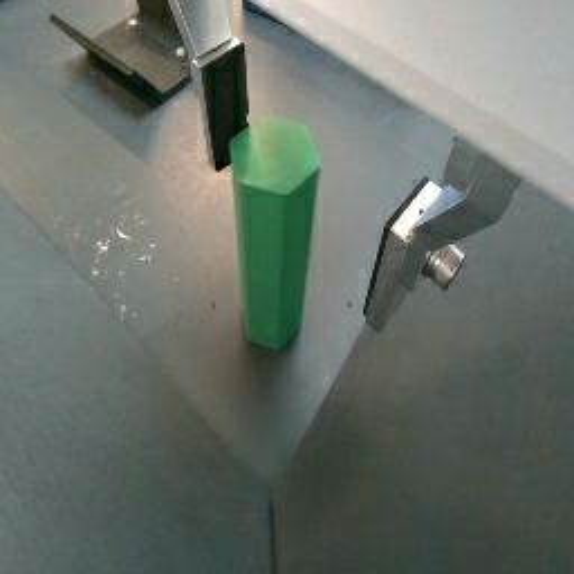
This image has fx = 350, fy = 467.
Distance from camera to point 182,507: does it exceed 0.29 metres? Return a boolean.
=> False
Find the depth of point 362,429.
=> 0.164 metres.
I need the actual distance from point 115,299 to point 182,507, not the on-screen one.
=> 0.132 metres.
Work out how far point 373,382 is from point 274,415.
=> 0.060 metres.
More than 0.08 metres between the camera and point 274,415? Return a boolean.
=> True
